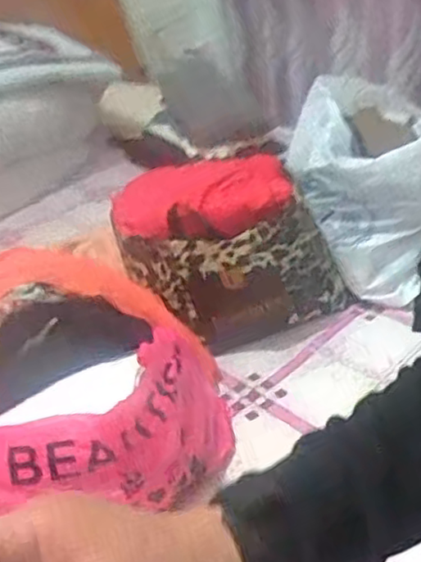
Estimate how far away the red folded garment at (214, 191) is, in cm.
124.7
